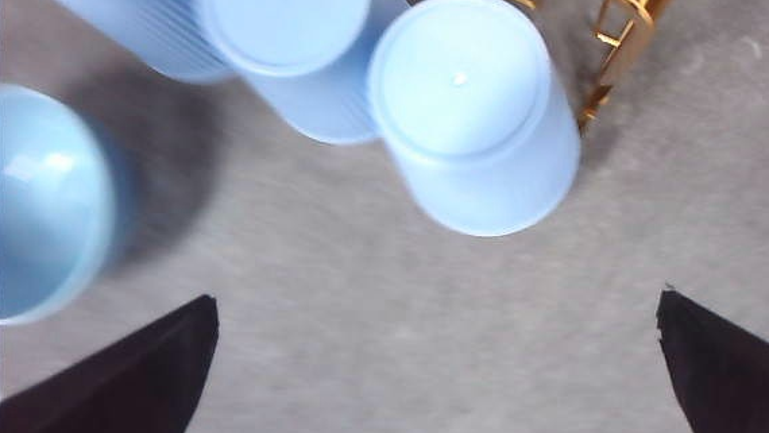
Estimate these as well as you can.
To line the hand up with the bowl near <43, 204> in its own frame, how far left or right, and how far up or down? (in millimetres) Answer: Left: 230 millimetres, then down: 76 millimetres.
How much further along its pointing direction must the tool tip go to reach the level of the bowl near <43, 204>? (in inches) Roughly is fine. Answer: Around 9 inches.
